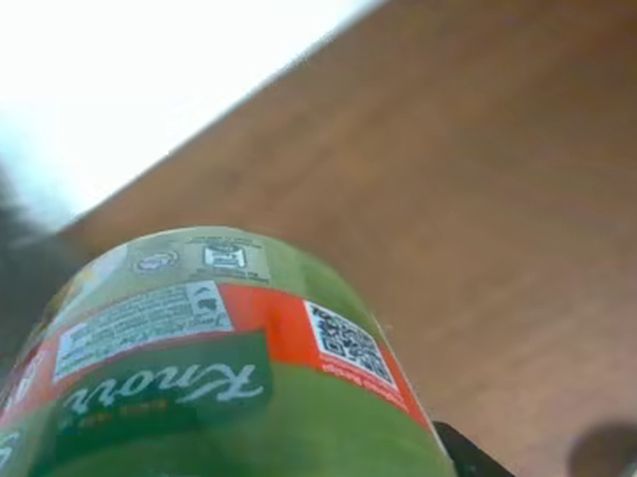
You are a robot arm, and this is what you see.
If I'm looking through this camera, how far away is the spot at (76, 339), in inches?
2.7
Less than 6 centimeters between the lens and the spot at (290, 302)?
nope
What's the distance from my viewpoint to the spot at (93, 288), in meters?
0.077
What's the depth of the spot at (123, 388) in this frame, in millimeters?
58
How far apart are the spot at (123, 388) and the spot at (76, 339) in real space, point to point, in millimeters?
14
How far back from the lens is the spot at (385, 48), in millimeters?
539
